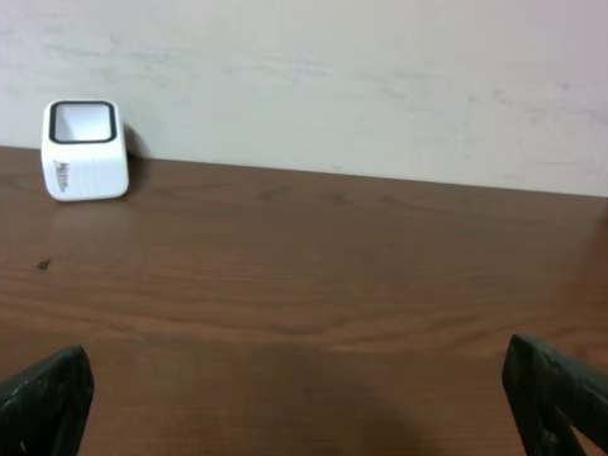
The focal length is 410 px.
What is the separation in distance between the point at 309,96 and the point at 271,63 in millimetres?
65

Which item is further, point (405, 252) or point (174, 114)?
point (174, 114)

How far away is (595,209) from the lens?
0.607 m

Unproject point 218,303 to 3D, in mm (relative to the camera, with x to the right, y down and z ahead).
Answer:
(-73, 64, 347)

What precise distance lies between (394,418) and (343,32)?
441 mm

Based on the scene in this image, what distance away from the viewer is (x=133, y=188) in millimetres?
507

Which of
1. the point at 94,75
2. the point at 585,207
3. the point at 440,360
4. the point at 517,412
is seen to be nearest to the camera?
the point at 517,412

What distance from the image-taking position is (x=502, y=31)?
51.9cm

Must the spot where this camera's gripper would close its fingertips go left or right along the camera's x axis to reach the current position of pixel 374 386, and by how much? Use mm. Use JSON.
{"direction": "right", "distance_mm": 53}

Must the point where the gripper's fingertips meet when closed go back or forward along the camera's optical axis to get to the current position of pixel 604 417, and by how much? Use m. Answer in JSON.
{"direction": "back", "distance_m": 0.027}

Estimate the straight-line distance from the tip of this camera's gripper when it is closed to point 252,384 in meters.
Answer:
0.203

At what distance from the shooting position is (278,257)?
1.356 feet

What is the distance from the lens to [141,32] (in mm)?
503

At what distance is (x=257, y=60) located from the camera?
0.525m

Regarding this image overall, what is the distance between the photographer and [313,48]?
1.706ft

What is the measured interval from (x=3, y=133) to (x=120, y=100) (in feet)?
0.601

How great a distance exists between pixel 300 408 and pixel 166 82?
447mm

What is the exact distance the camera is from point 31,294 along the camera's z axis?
32.9 cm

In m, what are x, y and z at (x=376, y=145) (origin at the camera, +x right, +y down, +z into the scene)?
(0.103, -0.118, 0.590)

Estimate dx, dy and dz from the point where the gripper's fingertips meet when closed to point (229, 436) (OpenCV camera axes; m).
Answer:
(-0.041, 0.092, 0.152)

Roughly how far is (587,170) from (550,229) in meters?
0.162

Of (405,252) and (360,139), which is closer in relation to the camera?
(405,252)

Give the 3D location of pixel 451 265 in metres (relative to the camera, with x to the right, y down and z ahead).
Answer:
(0.155, 0.039, 0.438)

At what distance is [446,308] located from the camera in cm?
37.5

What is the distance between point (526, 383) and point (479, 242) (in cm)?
42.6

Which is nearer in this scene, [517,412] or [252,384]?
[517,412]

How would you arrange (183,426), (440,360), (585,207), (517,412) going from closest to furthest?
(517,412) < (183,426) < (440,360) < (585,207)
